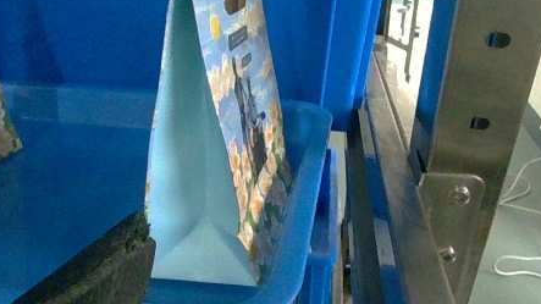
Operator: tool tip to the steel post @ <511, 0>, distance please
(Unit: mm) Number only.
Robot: 185
